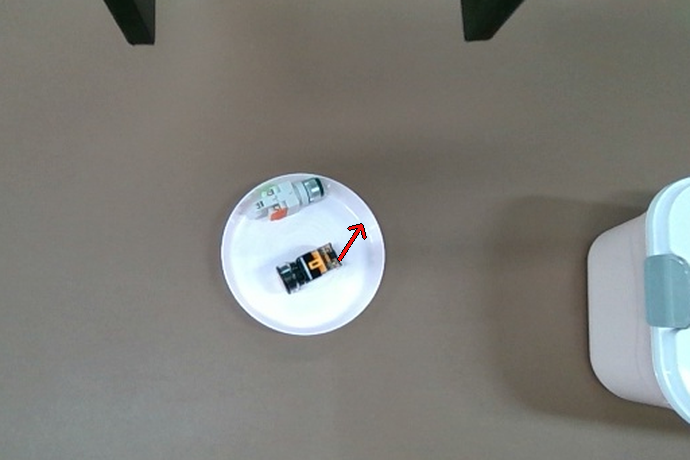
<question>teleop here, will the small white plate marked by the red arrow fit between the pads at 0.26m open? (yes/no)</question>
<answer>Yes.</answer>
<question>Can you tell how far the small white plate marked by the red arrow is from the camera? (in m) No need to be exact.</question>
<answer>0.60</answer>
